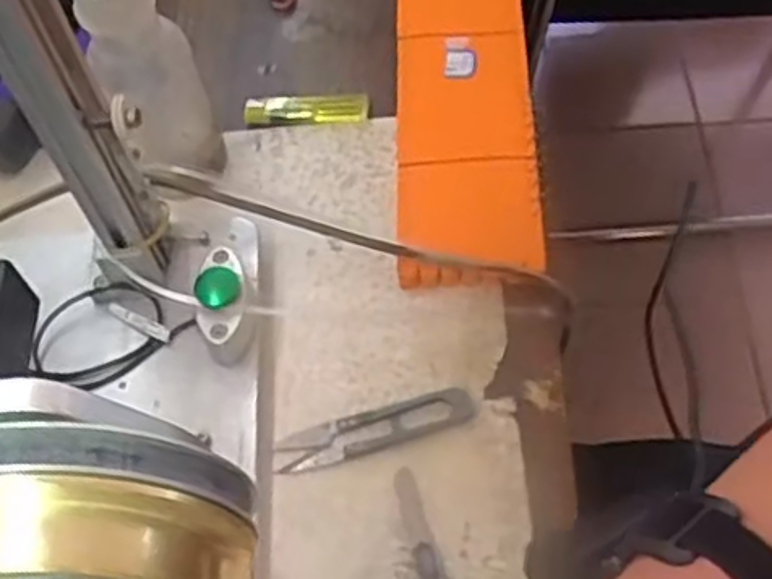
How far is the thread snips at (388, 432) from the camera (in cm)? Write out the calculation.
Edges: (275, 462), (474, 400)
Real size ≈ 10.5 cm
Size in the image = √((474 − 275)² + (462 − 400)²) = 208 px
Focal length ≈ 950 px
Distance = focal length × real size ÷ size in the image = 950 × 10.5 ÷ 208 = 48.0 cm
